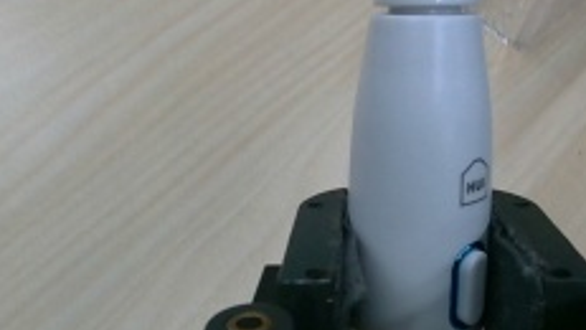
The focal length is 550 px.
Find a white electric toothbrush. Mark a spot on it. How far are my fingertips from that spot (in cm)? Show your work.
Where the fingertips would meet: at (417, 232), depth: about 11.4 cm
White electric toothbrush: at (419, 130), depth: about 7.6 cm
Ahead = object depth - fingertip depth = 7.6 - 11.4 = -3.8 cm
Right of the fingertips: about -0.3 cm
Down from the fingertips: about -1.6 cm
Distance = sqrt(ahead^2 + right^2 + down^2) = sqrt((-3.8)^2 + (-0.3)^2 + (-1.6)^2) = 4.1 cm
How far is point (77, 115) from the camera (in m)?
0.238
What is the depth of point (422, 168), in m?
0.077
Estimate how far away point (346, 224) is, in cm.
8.6
